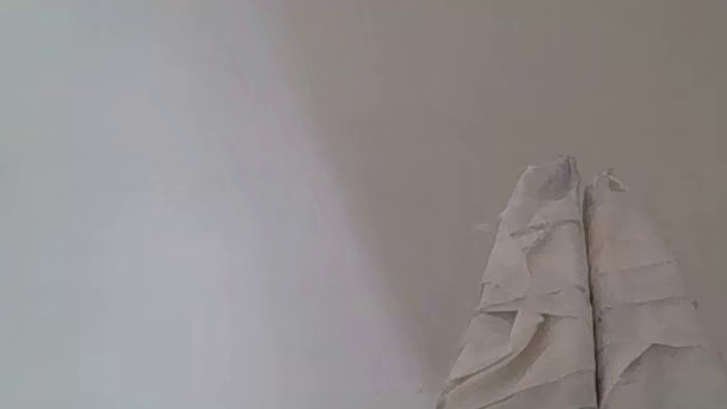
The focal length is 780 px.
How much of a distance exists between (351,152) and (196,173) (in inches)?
2.67

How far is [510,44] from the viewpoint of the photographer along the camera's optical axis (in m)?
0.397

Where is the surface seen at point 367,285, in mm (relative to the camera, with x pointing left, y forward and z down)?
(-3, 317, 33)

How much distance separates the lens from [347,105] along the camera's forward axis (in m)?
0.385

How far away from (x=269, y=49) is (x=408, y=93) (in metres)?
0.076

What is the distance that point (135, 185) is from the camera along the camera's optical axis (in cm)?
35.3

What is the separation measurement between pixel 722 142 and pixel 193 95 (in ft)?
0.816

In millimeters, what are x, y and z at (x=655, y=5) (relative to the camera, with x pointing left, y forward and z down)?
(-149, 380, -102)

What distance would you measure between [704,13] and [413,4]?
0.153 metres

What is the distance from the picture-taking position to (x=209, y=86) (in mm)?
393

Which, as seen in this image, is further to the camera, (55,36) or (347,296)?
(55,36)

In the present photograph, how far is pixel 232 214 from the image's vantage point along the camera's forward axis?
0.342 m

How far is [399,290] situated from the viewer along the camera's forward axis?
31.5 cm

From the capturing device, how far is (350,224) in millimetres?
338

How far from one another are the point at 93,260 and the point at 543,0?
24.9 cm

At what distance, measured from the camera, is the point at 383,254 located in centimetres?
32.7

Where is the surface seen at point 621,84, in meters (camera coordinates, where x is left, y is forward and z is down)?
(-0.127, 0.371, -0.060)

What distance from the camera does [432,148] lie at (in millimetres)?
365

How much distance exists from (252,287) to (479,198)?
0.104 metres

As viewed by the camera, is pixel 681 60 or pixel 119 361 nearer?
pixel 119 361
